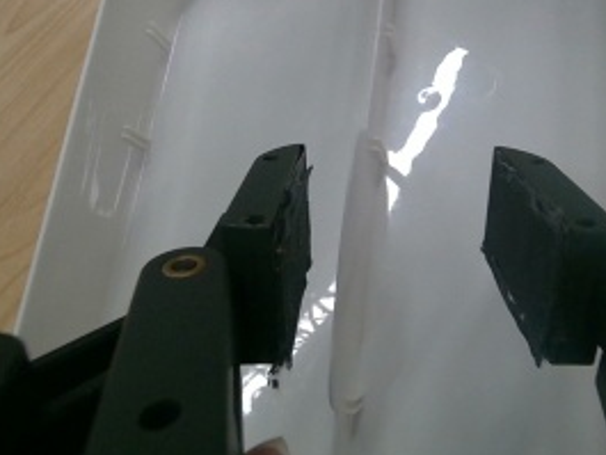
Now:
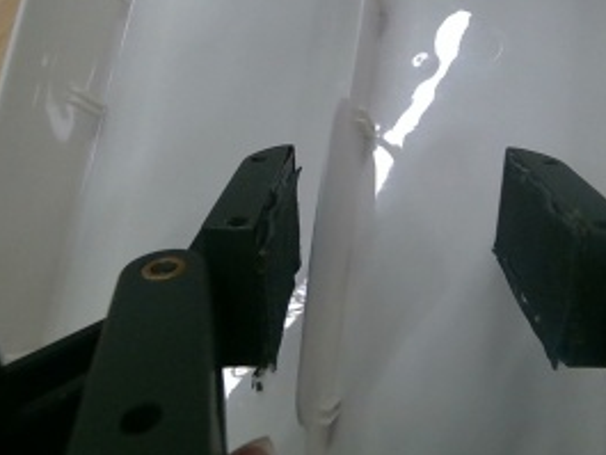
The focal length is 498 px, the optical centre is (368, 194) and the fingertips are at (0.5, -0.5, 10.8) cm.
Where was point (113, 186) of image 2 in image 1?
[157, 211]
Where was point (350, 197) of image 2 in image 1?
[368, 216]
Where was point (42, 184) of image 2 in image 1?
[98, 208]
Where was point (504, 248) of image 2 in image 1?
[492, 247]
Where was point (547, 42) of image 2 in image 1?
[535, 76]
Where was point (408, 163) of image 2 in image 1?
[415, 185]
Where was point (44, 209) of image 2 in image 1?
[100, 230]
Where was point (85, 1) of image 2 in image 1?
[134, 51]
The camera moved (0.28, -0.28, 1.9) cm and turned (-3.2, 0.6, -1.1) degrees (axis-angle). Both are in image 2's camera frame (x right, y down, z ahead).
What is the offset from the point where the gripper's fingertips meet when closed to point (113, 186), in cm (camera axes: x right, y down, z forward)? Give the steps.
Match in image 1: (157, 211)
Lens distortion: small
Without the rotation = (157, 211) rotated by (3.2, -0.6, 1.1) degrees = (151, 179)
Parallax in x = 151 − 113 = 38 px
Pixels from centre = 151 − 368 = -217 px
Depth = (focal length × move right − pixels from centre × move ahead) / parallax = (498 × 0.28 − (-217) × 1.9) / 38 = (139.44 − (-412.3)) / 38 = 551.74 / 38 = 14.5 cm
Right of the camera = (x − centre x) × depth / focal length = (113 − 368) × 14.5 / 498 = -7.4 cm
Down from the camera = (y − centre y) × depth / focal length = (186 − 194) × 14.5 / 498 = -0.2 cm
Offset = (right, down, depth) − fingertips = (-7.4, -0.2, 14.5) − (0.5, -0.5, 10.8) = (-7.9, 0.3, 3.7) cm
Between the fingers? no
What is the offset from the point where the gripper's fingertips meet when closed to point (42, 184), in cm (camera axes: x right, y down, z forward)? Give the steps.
Match in image 1: (98, 208)
Lens distortion: small
Without the rotation = (98, 208) rotated by (3.2, -0.6, 1.1) degrees = (91, 175)
Parallax in x = 91 − 42 = 49 px
Pixels from centre = 91 − 368 = -277 px
Depth = (focal length × move right − pixels from centre × move ahead) / parallax = (498 × 0.28 − (-277) × 1.9) / 49 = (139.44 − (-526.3)) / 49 = 665.74 / 49 = 13.6 cm
Right of the camera = (x − centre x) × depth / focal length = (42 − 368) × 13.6 / 498 = -8.9 cm
Down from the camera = (y − centre y) × depth / focal length = (184 − 194) × 13.6 / 498 = -0.3 cm
Offset = (right, down, depth) − fingertips = (-8.9, -0.3, 13.6) − (0.5, -0.5, 10.8) = (-9.4, 0.2, 2.8) cm
Between the fingers? no
